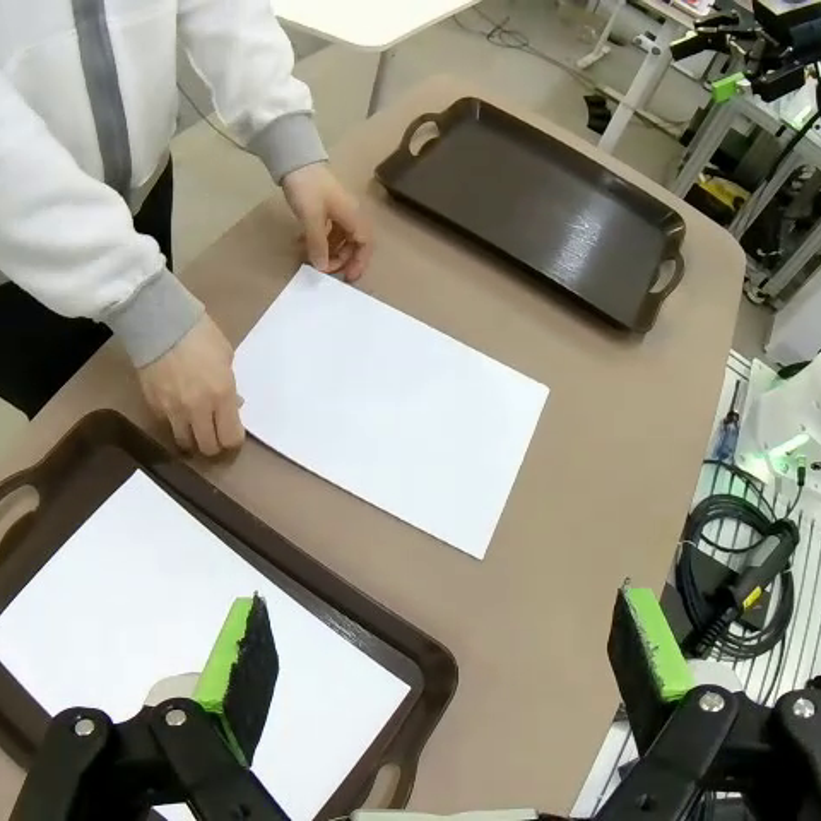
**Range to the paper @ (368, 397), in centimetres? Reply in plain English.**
In camera coordinates, the paper @ (368, 397) has a depth of 59.9 centimetres.

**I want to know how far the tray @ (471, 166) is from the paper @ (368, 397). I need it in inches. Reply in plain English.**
The 3D distance between the tray @ (471, 166) and the paper @ (368, 397) comes to 16.3 inches.

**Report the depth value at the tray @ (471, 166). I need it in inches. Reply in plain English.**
The range from the camera to the tray @ (471, 166) is 31.8 inches.

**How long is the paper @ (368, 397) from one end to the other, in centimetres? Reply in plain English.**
Based on the photo, the length of the paper @ (368, 397) is estimated at 30.2 centimetres.

